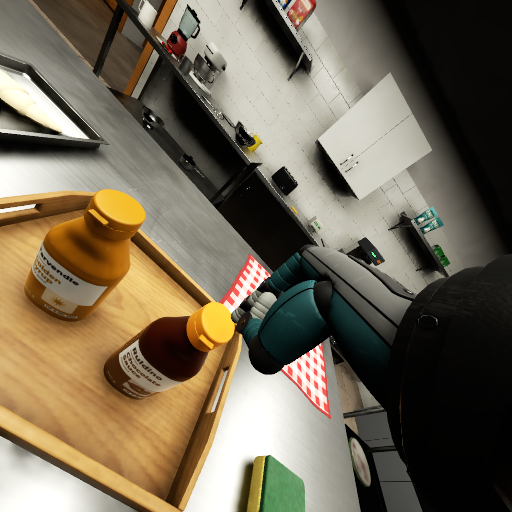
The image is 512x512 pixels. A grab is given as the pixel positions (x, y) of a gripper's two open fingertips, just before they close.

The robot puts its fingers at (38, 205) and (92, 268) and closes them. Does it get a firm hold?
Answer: No

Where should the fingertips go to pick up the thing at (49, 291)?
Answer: [[49, 208], [147, 253]]

